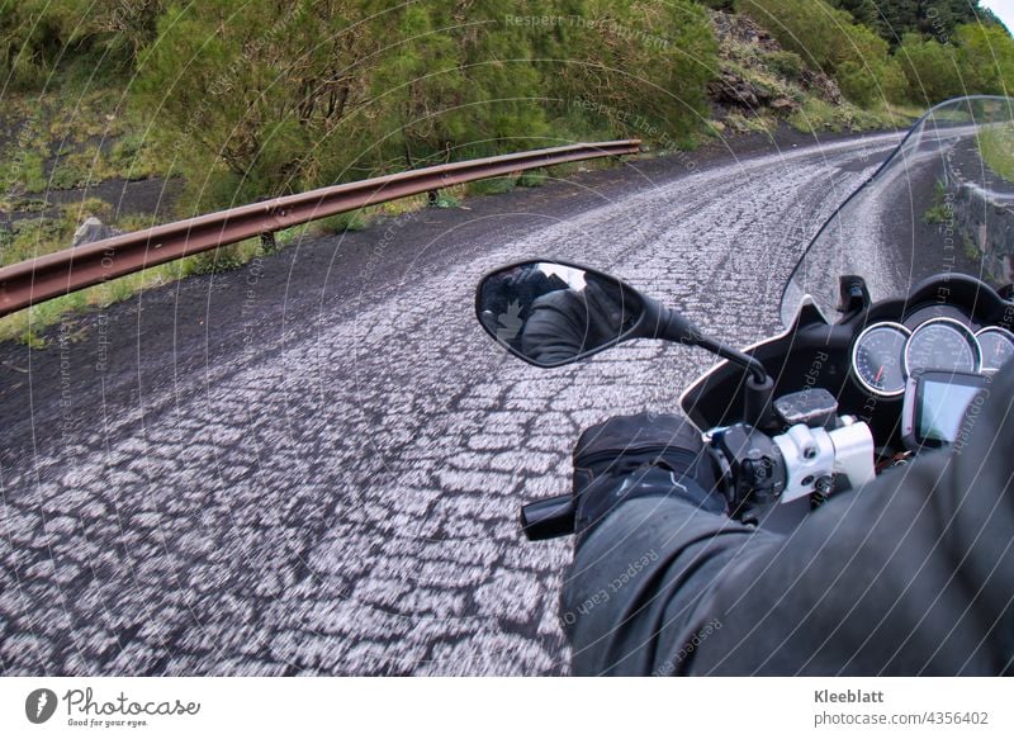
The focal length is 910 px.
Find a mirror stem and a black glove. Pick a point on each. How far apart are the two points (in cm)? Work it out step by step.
Mirror stem: at (712, 345), depth ≈ 89.3 cm
Black glove: at (640, 467), depth ≈ 79.4 cm
Gap in the image plane ≈ 13.9 cm
Depth gap = 89.3 - 79.4 = 9.9 cm
Straight-line distance = sqrt(gap in the image plane^2 + depth gap^2) = sqrt(13.9^2 + 9.9^2) = 17.1 cm
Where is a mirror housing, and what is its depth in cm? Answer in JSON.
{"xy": [558, 311], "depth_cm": 85.6}
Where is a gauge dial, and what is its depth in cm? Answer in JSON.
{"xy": [881, 359], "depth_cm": 101.3}
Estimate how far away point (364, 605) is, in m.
0.908
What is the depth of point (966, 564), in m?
0.495
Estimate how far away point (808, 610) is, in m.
0.544
